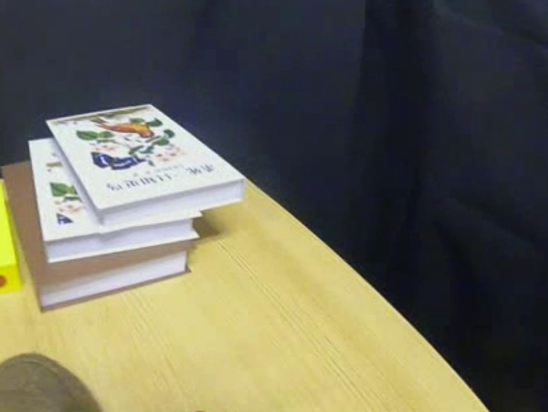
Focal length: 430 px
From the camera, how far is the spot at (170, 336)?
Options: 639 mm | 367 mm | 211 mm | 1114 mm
367 mm
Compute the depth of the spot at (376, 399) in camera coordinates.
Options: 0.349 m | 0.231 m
0.349 m
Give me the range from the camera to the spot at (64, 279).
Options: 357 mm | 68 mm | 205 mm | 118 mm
357 mm
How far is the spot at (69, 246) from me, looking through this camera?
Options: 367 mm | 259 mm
367 mm
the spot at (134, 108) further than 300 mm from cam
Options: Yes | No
Yes
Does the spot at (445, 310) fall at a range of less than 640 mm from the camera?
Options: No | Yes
No
